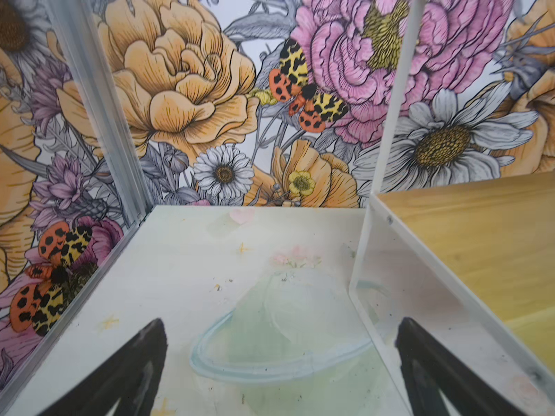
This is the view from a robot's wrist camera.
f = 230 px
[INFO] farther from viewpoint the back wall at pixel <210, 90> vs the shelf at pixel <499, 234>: the back wall
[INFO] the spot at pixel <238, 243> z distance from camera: 0.426 m
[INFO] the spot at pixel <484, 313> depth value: 0.146 m
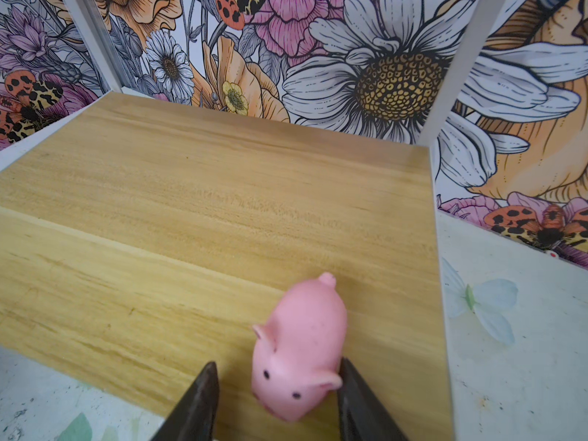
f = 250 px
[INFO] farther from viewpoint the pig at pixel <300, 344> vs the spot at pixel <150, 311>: the spot at pixel <150, 311>
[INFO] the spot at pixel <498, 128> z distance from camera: 0.312 m
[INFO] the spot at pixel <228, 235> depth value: 0.141 m
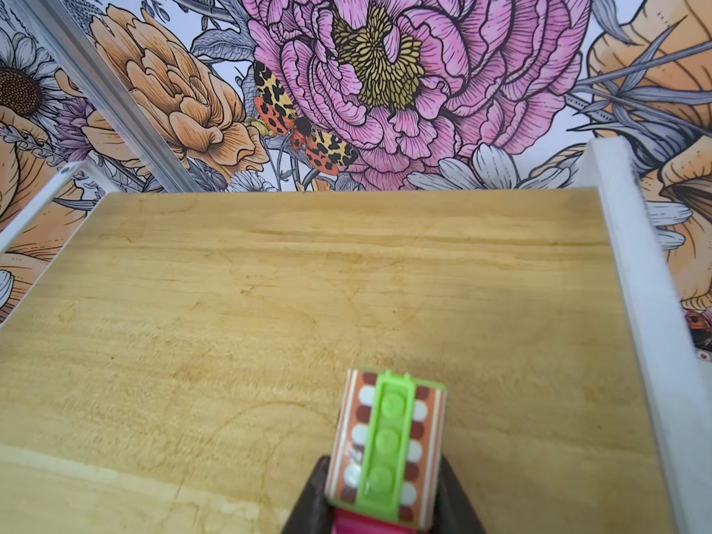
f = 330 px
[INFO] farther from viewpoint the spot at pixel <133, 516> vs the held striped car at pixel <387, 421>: the spot at pixel <133, 516>
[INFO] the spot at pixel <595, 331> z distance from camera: 0.113 m
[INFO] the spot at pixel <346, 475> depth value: 0.077 m
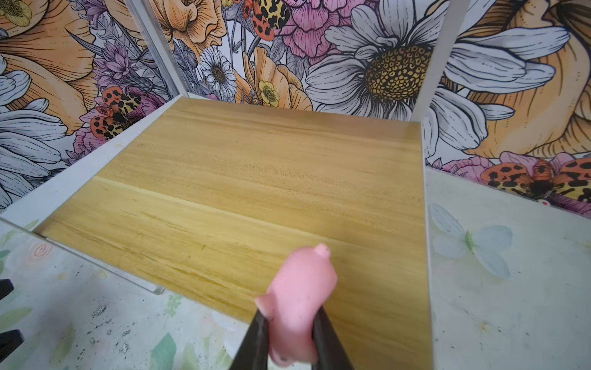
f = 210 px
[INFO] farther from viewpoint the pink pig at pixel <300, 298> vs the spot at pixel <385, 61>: the spot at pixel <385, 61>
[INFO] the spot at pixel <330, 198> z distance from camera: 0.159 m
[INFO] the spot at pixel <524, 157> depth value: 0.313 m
